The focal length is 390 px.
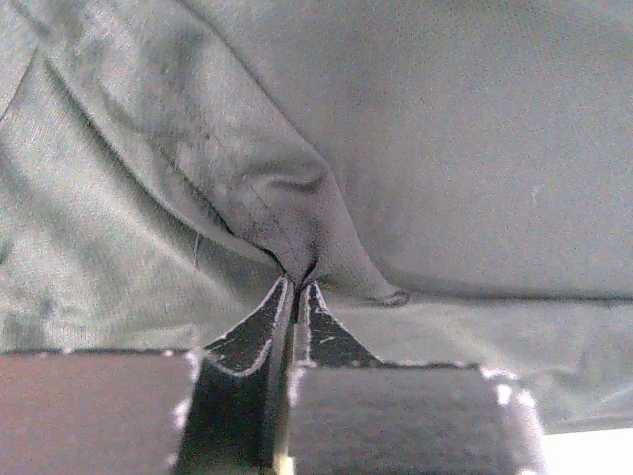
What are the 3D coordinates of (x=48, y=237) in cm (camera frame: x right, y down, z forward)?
(-9.2, -0.1, 13.2)

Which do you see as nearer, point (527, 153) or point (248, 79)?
point (248, 79)

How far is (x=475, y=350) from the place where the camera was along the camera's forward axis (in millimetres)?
209

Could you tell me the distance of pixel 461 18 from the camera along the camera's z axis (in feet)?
0.423

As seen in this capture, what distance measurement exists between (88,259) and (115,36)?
0.075 metres

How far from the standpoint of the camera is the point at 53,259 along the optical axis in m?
0.135

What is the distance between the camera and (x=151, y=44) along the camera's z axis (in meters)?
0.113

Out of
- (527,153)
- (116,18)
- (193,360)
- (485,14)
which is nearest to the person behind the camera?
(193,360)

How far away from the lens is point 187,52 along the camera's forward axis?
11.6cm

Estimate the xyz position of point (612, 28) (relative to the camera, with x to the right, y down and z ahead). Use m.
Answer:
(0.110, -0.078, 0.142)

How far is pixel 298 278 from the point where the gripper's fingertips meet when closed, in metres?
0.010

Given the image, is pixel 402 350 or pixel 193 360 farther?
pixel 402 350

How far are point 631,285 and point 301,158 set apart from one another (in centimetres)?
20.8

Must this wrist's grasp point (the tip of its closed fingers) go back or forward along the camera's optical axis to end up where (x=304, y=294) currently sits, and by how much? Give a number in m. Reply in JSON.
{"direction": "back", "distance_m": 0.025}

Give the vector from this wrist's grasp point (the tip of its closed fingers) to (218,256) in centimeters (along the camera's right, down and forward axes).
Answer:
(-3.2, -1.1, 0.1)

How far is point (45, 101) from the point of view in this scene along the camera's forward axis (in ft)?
0.377

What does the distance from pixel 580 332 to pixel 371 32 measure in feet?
0.672

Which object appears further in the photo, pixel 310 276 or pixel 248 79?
pixel 310 276

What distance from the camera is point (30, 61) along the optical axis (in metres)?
0.110

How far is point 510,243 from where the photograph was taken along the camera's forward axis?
18.3 cm

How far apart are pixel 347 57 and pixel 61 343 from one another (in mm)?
150

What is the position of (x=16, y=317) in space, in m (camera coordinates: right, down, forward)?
(-0.111, 0.029, 0.142)

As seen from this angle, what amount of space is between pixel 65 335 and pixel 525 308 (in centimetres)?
21.4

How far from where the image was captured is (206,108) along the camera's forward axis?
0.407ft

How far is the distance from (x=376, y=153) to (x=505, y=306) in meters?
0.114

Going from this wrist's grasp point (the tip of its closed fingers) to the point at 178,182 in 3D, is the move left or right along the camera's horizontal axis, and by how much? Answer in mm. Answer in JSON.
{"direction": "left", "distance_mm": 42}

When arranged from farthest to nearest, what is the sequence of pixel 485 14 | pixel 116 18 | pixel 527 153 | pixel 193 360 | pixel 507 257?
pixel 507 257, pixel 527 153, pixel 485 14, pixel 116 18, pixel 193 360
